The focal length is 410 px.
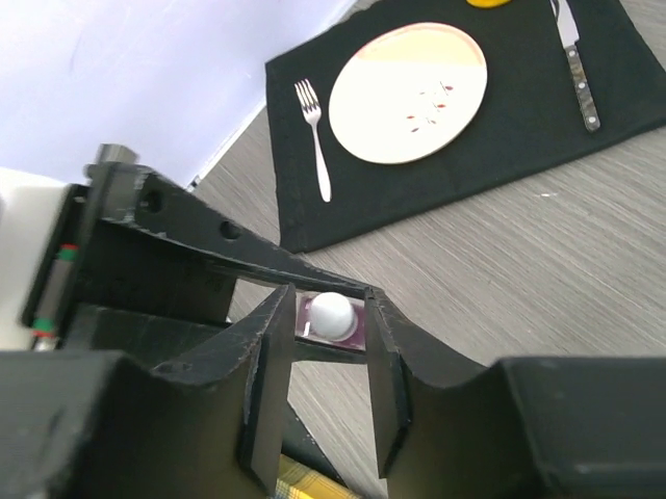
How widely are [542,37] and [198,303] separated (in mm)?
506

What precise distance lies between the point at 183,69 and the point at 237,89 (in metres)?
0.10

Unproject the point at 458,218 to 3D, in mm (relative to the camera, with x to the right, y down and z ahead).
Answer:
(141, -34, 464)

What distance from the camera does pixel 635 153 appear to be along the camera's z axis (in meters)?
0.41

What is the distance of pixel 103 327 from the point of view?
123 mm

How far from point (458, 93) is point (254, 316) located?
472mm

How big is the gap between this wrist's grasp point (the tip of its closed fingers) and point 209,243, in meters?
0.05

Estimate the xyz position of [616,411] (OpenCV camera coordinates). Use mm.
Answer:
(22, 13, 31)

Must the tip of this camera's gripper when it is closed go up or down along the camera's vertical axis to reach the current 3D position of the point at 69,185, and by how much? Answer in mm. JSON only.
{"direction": "up", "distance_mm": 39}

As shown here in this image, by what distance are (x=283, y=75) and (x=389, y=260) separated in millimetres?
361

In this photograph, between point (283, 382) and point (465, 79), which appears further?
point (465, 79)

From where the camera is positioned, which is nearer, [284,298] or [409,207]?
[284,298]

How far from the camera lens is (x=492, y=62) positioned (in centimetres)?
49.5

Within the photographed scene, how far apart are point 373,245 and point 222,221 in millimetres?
355

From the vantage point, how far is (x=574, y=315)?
1.271 ft

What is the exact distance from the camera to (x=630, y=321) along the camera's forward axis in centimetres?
36.7

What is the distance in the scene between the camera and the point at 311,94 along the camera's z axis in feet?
1.98

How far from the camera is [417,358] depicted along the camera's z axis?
8.2 cm

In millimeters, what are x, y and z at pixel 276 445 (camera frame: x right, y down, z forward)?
(-15, 52, 107)

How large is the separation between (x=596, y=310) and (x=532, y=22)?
0.35 m

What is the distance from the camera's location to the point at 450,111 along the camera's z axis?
493 millimetres

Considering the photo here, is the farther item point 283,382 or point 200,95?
point 200,95

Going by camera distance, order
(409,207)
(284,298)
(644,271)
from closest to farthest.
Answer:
(284,298) → (644,271) → (409,207)

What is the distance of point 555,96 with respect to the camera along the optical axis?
44.9 centimetres

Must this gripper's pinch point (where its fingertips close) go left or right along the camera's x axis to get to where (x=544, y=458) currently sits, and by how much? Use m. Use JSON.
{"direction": "right", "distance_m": 0.018}

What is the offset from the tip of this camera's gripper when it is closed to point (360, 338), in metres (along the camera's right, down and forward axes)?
(0.014, 0.019, 0.020)

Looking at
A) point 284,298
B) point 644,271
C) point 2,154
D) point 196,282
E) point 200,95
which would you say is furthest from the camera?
point 200,95
